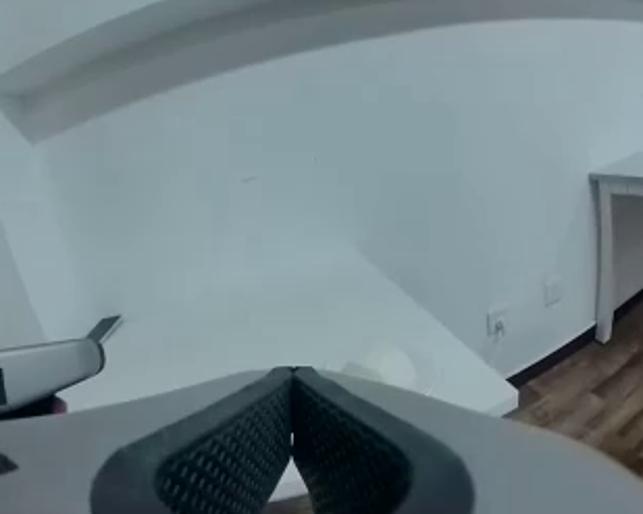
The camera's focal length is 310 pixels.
### For the point at (569,94) and the point at (567,302), whose distance to the camera is larger?
The point at (567,302)

### Find the distance between the point at (398,69) and the camera. I need it in centimeters.
Around 74.4 cm

### Please determine how far apart the point at (398,69) and the point at (567,302) are. I need it in centimeters.
Around 108.0 cm

### Camera-to-point at (219,69) range (centimeters)?
Around 66.5 cm

